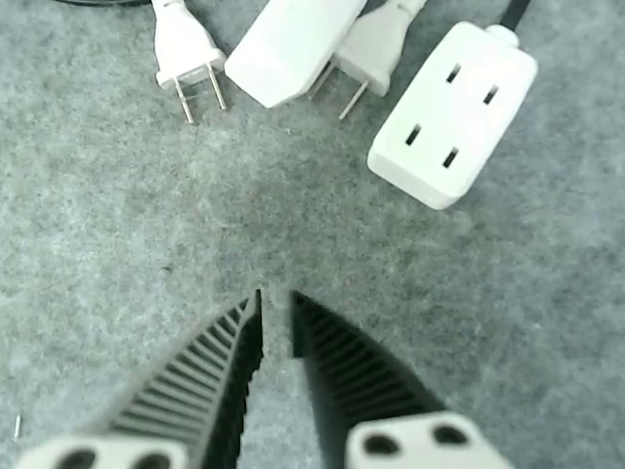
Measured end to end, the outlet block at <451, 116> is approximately 2.0 inches.
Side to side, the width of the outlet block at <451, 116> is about 0.9 inches.
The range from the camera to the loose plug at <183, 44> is 4.6 inches.
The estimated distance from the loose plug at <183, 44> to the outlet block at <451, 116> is 2.8 inches.
